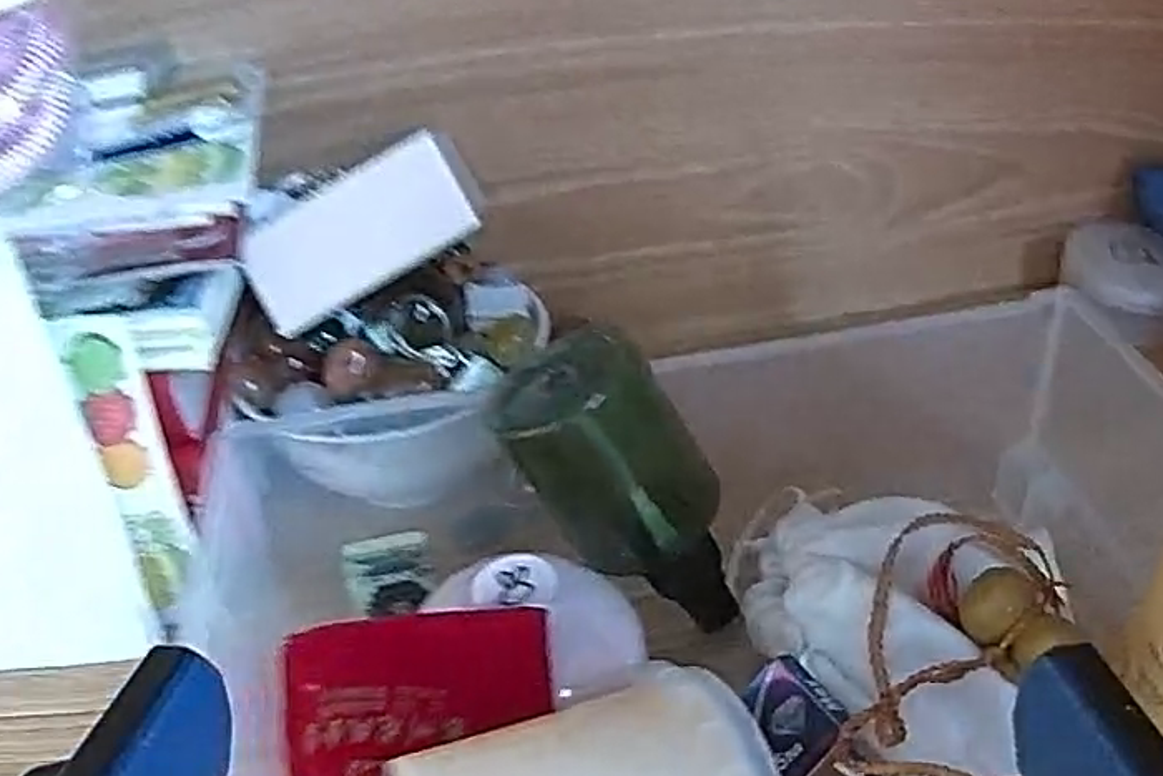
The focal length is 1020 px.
Query: need width of the green bottle near (x=583, y=414)
Measure in centimetres. Return JSON.
Result: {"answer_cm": 4}
Query: The red pouch near (x=371, y=692) — depth? Measure in centimetres. Return JSON.
Result: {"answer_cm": 22}
